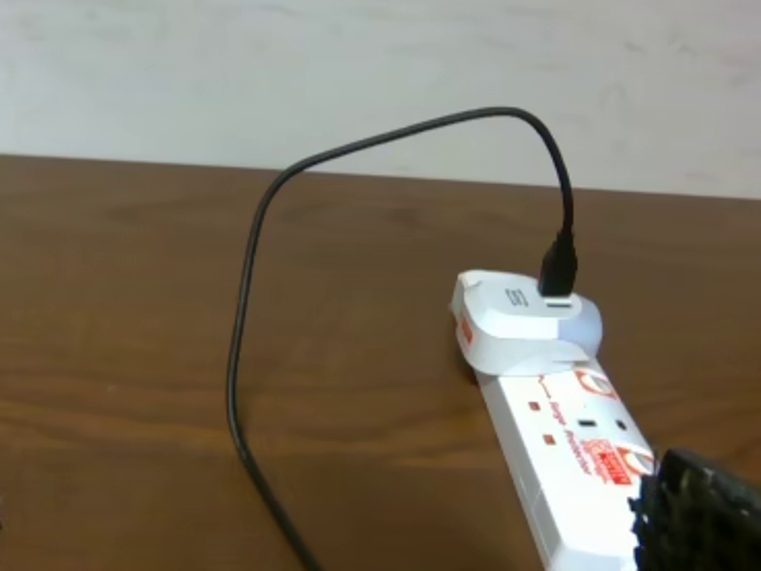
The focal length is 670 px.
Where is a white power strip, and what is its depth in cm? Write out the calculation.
Location: (578, 452)
Opposite edges: (514, 477), (638, 430)
Size in the image = sqrt((638 - 514)^2 + (477 - 430)^2) = 133 px
True size ≈ 6.5 cm
Depth = focal length * true size / size in the image = 670 * 6.5 / 133 = 32.7 cm
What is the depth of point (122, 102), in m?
0.574
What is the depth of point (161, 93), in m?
0.570
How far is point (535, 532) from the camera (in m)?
0.283
